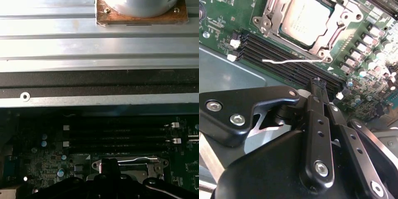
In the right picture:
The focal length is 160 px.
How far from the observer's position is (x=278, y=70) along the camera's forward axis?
0.220 m

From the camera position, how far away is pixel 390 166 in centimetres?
8.9

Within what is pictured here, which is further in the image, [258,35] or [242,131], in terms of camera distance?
[258,35]

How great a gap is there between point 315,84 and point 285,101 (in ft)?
0.171

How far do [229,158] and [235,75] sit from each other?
6.25 inches

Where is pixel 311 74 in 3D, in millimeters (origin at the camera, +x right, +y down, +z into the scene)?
(18, -33, 217)

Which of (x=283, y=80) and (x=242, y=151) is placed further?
(x=283, y=80)

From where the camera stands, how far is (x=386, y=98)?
0.747 ft

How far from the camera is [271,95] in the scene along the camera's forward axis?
0.102m

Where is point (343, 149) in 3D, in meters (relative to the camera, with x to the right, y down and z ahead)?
(0.024, 0.026, 0.085)

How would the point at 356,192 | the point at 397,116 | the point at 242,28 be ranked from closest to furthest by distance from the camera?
the point at 356,192, the point at 242,28, the point at 397,116

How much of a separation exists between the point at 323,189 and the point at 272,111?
6.1cm

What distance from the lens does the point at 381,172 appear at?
0.300 feet

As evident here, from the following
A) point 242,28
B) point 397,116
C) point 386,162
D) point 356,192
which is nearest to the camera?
point 356,192

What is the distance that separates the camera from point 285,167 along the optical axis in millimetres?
66

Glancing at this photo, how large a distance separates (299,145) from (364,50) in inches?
5.81

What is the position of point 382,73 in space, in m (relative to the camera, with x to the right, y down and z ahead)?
(0.106, -0.032, 0.204)

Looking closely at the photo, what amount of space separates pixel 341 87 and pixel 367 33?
69mm

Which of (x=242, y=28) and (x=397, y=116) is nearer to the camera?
(x=242, y=28)

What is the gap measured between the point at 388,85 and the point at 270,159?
197 mm

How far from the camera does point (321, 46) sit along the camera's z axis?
0.184 meters

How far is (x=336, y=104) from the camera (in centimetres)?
24.6

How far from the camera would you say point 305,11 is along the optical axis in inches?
6.38
